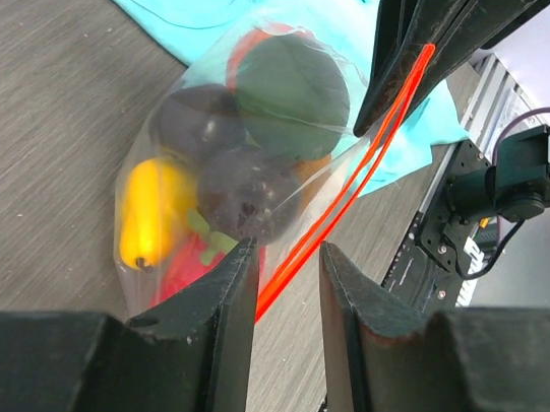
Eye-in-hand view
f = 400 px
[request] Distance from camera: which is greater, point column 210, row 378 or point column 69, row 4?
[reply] point column 69, row 4
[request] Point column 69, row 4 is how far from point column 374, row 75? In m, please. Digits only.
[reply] 0.301
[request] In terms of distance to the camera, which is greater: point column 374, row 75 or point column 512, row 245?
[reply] point column 512, row 245
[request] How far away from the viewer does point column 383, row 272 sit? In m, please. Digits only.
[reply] 0.447
